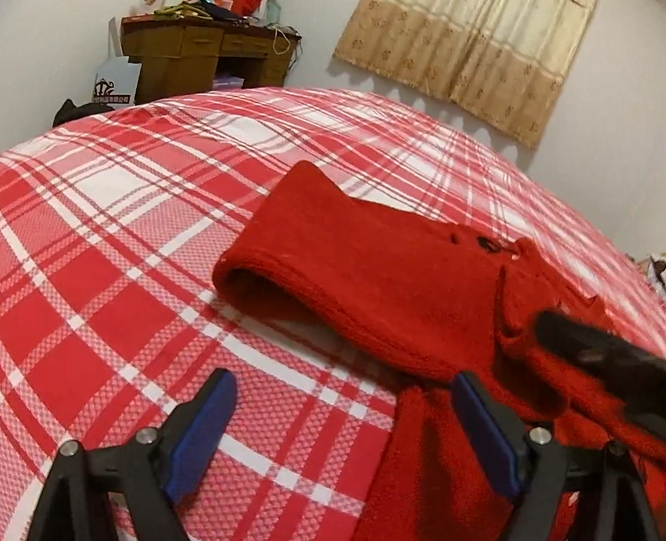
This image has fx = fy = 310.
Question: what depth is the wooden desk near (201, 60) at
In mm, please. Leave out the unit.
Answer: 1222

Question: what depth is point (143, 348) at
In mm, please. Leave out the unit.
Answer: 106

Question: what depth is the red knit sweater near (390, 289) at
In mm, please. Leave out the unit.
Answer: 159

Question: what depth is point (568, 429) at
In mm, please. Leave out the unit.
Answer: 131

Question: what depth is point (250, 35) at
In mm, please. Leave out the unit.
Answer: 1406

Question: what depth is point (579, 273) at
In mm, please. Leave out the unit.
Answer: 373

